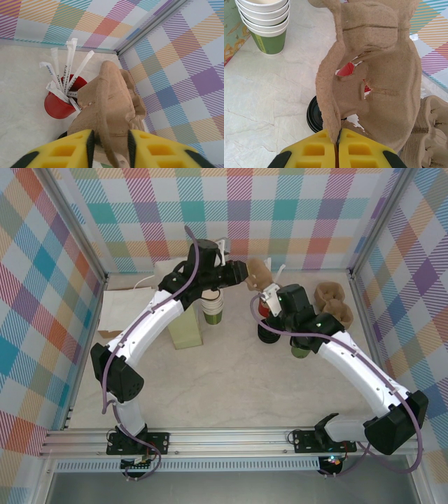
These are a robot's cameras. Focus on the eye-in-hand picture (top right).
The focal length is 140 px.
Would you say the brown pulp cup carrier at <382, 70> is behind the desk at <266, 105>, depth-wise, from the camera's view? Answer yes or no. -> no
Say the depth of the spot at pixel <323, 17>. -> 46.7 centimetres, roughly.
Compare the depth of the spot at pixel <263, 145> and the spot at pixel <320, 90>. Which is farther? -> The spot at pixel <263, 145> is deeper.
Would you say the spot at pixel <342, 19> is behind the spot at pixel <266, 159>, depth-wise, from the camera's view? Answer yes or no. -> no
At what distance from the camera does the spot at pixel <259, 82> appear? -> Close to 33.2 centimetres.
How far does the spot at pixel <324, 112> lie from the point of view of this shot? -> It's about 6.8 centimetres away.
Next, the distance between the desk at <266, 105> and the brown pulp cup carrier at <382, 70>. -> 28.9 centimetres
